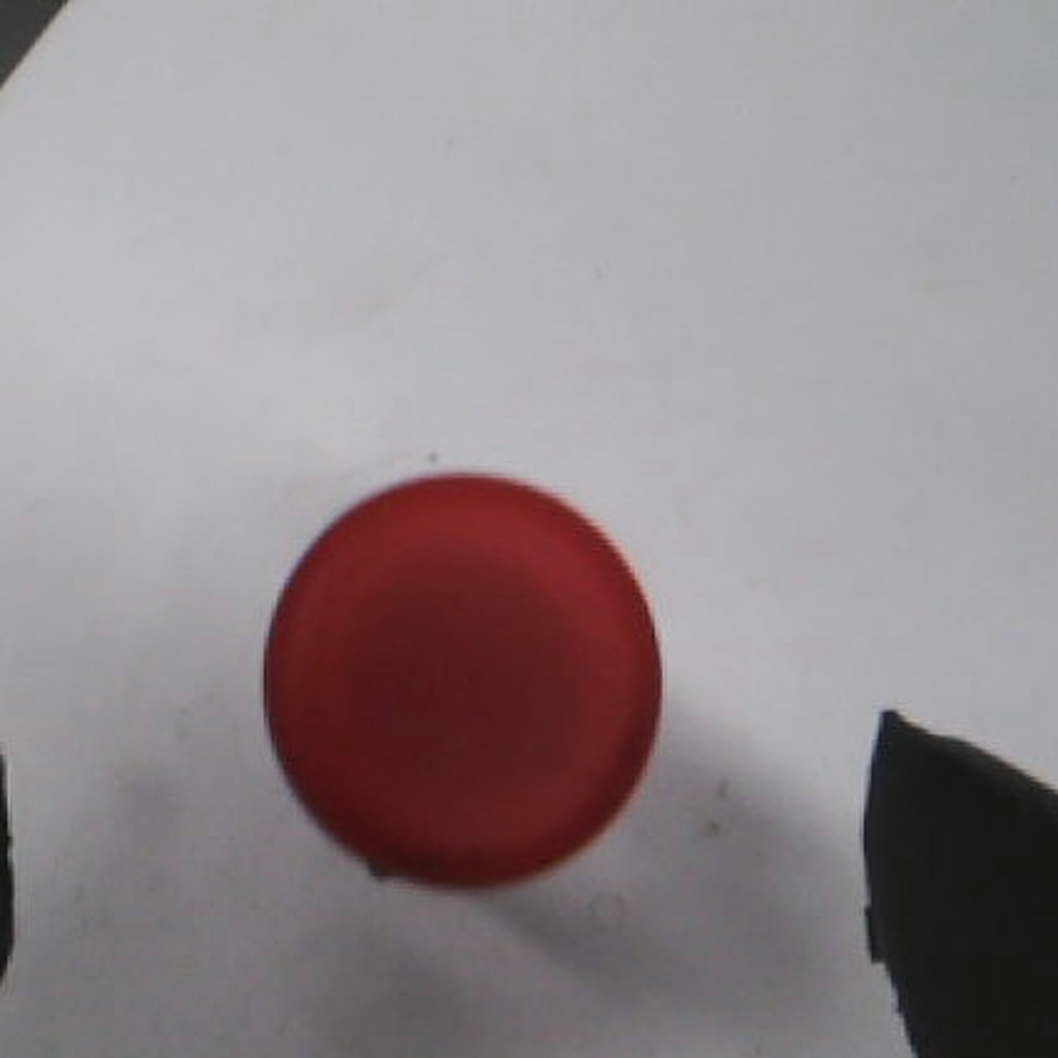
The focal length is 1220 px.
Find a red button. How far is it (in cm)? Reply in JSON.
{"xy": [464, 658], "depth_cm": 11.7}
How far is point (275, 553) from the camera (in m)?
0.19
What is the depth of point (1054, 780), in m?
0.20
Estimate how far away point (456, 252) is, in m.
0.20
